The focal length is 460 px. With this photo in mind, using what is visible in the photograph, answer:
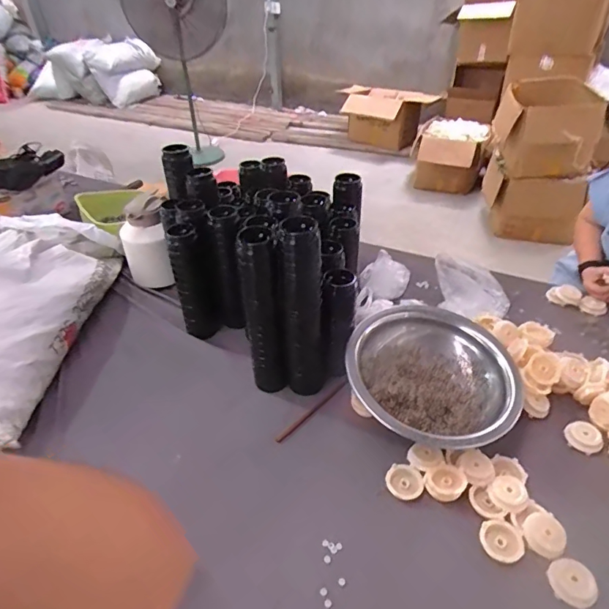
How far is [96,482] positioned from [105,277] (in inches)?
43.89

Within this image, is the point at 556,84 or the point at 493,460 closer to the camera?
the point at 493,460

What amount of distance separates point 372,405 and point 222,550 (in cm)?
31.9

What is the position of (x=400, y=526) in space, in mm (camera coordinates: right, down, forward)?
(146, 337, 694)

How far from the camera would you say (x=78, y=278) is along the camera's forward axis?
3.787 ft

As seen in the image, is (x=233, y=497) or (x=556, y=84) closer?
(x=233, y=497)

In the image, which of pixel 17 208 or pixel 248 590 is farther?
pixel 17 208

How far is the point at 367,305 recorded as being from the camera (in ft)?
3.506

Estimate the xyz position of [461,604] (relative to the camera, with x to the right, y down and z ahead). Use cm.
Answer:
(20.9, 39.9, 60.8)

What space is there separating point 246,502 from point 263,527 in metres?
0.054

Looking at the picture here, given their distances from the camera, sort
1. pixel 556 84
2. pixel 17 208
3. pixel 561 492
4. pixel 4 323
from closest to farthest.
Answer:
pixel 561 492 → pixel 4 323 → pixel 17 208 → pixel 556 84

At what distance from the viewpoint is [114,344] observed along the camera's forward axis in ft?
3.381

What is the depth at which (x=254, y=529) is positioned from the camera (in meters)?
0.709

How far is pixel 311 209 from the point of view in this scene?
927mm

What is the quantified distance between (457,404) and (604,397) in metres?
0.270

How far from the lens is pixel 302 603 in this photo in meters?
0.619

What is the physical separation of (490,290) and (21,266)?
1155mm

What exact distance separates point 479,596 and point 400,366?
370 mm

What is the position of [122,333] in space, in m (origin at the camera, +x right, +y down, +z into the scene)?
(-0.423, 0.067, 1.065)

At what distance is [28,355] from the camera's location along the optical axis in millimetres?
916

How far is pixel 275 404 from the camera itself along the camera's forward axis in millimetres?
914

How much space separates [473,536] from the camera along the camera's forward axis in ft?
2.225

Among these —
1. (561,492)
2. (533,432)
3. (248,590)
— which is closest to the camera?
(248,590)
